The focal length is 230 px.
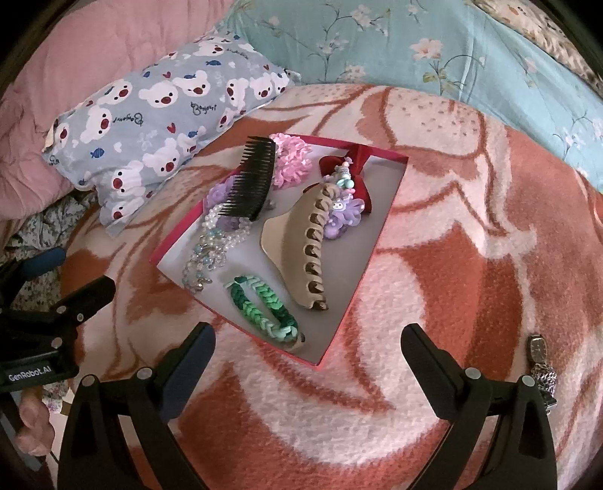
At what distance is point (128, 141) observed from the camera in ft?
0.864

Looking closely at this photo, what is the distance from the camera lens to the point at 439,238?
0.226 m

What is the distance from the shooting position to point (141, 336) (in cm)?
19.1

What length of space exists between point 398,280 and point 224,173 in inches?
11.77

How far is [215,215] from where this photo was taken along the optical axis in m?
0.249

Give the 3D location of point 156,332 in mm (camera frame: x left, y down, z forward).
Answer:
(152, 76, 193)

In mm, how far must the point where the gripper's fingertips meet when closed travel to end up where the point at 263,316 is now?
67

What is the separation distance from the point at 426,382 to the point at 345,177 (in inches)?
8.40

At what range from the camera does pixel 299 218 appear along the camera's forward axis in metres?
0.202

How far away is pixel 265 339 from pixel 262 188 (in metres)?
0.168

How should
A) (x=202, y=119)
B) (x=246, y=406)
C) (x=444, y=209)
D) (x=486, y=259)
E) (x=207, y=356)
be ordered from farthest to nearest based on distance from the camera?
(x=202, y=119) > (x=444, y=209) > (x=486, y=259) > (x=246, y=406) > (x=207, y=356)

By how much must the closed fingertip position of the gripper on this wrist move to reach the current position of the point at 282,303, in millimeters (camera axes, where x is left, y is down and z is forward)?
(21, 3, 65)

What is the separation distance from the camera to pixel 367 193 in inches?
9.80

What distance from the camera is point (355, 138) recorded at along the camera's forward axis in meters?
0.341

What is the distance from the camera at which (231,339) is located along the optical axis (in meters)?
0.183

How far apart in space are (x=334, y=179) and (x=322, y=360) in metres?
0.187

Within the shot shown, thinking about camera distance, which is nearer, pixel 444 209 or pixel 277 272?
pixel 277 272

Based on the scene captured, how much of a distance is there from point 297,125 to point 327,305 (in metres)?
0.355

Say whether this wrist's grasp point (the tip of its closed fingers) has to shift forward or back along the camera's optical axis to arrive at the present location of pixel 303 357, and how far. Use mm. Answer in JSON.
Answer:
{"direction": "forward", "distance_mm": 42}

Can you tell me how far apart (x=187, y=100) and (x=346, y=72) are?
34.2cm

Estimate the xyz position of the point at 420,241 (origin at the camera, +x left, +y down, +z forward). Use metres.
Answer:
(-0.123, -0.017, 0.226)

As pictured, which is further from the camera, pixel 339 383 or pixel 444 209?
pixel 444 209

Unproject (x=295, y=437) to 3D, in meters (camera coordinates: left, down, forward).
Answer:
(0.007, 0.130, 0.131)

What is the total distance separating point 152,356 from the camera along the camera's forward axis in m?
0.179

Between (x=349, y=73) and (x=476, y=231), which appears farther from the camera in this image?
(x=349, y=73)

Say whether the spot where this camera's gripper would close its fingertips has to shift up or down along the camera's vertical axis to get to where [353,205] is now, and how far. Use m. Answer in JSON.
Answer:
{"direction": "up", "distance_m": 0.088}

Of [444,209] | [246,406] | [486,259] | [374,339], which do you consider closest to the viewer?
[246,406]
